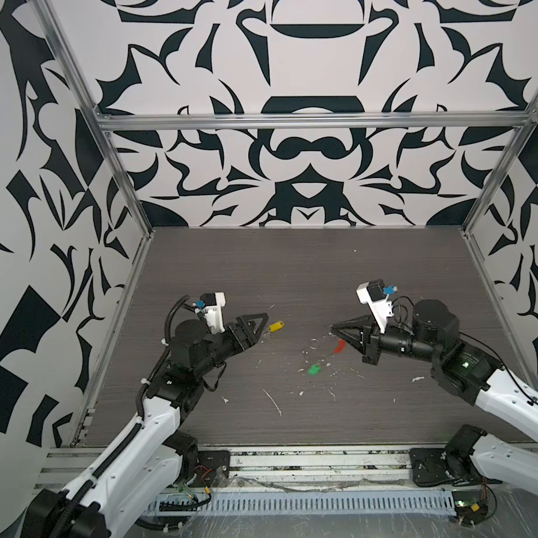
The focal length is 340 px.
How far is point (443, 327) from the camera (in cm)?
53.2
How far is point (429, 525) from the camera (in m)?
0.69
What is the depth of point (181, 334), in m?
0.61
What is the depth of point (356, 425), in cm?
81.9
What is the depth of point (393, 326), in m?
0.63
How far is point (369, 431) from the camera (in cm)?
80.4
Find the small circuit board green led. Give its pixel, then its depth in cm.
(471, 507), 71.1 cm
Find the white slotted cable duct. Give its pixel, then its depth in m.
(379, 503), 0.714 m
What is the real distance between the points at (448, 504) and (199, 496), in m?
0.53
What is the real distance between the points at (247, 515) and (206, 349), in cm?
36.6
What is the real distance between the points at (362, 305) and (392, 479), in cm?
42.1
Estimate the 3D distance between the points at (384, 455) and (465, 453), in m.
0.20
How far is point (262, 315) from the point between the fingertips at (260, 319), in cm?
4.0
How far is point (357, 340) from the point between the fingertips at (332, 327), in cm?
5.5
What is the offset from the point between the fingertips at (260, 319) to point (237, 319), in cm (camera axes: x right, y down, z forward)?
-4.0, -1.3, -7.8
